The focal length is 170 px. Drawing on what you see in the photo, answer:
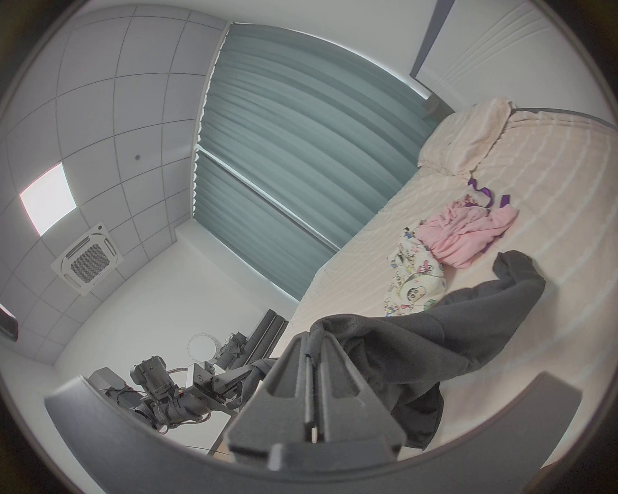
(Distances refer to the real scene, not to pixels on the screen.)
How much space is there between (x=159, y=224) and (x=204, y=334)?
6.611 feet

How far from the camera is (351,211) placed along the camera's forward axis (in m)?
1.755

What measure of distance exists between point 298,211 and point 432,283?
5.953 ft

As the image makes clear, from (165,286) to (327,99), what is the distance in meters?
3.617

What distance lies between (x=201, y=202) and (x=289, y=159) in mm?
2000

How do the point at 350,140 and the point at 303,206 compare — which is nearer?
the point at 350,140

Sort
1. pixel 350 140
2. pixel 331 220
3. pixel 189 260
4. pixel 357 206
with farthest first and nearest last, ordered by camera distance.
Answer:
pixel 189 260, pixel 331 220, pixel 357 206, pixel 350 140

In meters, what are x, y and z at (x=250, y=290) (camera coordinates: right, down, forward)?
(-1.026, 0.763, 2.832)

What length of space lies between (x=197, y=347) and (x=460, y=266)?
320.5 centimetres

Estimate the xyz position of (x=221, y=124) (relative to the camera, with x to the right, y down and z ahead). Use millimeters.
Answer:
(-1105, -1555, 1675)

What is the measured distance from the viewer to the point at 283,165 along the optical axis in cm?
173.7

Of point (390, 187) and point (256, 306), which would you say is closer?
point (390, 187)

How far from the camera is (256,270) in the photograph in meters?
3.099

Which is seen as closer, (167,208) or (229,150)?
(229,150)

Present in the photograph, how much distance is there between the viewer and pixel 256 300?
9.294 feet

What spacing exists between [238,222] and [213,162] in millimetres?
989

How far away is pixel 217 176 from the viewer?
2174 mm

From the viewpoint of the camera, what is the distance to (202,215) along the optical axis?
9.367ft

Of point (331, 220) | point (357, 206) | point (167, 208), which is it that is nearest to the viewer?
point (357, 206)

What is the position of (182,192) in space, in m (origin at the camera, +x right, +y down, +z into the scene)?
(-2.180, -0.952, 2.396)

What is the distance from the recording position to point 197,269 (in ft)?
9.270

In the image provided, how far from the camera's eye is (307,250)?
7.598 feet

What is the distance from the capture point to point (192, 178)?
236.3 centimetres
